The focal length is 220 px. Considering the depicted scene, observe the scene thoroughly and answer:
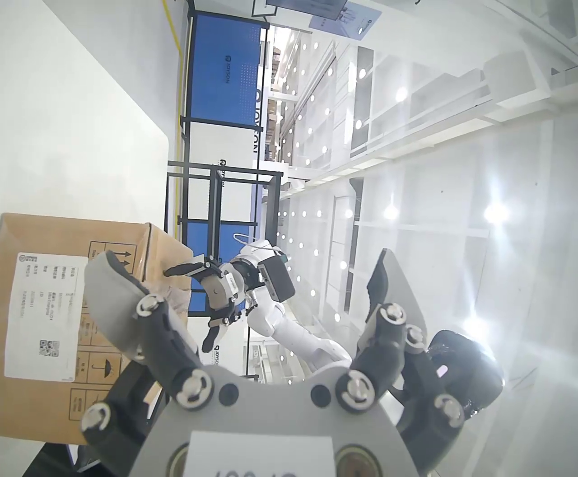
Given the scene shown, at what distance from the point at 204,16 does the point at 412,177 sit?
4.566m

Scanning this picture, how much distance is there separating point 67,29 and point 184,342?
447 millimetres

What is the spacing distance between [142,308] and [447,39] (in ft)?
14.156

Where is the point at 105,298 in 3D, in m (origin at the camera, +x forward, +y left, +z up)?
(0.080, 0.065, -0.022)

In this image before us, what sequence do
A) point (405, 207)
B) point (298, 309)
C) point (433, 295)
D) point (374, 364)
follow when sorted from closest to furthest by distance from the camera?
point (374, 364), point (433, 295), point (405, 207), point (298, 309)

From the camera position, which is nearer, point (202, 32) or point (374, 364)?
point (374, 364)

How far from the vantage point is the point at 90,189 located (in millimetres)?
365

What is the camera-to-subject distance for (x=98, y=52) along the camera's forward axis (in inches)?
44.10

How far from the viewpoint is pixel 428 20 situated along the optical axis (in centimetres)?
234.8

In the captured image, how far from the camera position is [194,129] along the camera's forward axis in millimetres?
2898

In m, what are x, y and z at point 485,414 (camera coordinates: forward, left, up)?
(2.836, -3.095, -2.549)

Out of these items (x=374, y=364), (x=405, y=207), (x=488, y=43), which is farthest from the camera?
(x=405, y=207)

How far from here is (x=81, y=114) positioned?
317mm

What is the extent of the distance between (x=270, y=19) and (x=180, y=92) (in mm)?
1555

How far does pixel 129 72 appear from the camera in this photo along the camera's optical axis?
4.953 feet

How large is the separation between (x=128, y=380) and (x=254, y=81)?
3.618m

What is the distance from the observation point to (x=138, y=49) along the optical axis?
1576 millimetres

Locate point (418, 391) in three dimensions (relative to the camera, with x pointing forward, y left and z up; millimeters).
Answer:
(69, -48, -50)

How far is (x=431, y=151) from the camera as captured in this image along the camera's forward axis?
167.50 inches

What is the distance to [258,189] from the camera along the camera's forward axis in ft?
10.566

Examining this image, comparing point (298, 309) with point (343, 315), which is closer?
point (343, 315)

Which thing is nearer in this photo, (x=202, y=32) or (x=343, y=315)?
(x=202, y=32)

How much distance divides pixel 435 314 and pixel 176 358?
5.086 metres
